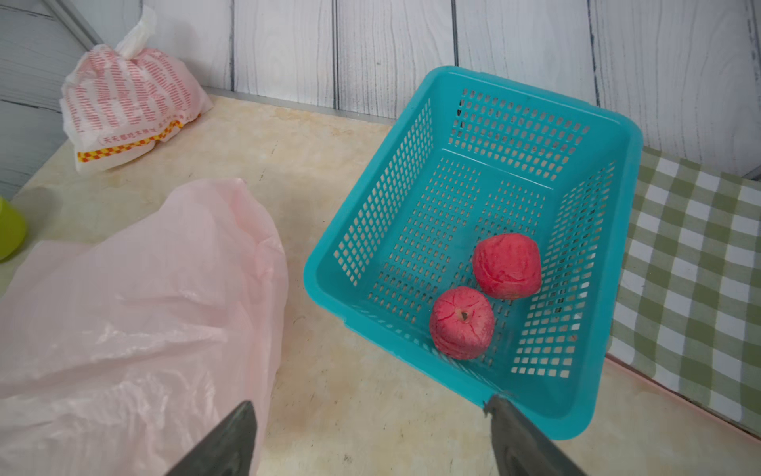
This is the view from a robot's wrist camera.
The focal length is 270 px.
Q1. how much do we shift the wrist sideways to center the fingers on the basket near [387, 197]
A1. Right 1.2 cm.

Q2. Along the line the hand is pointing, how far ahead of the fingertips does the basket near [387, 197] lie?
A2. 26.4 cm.

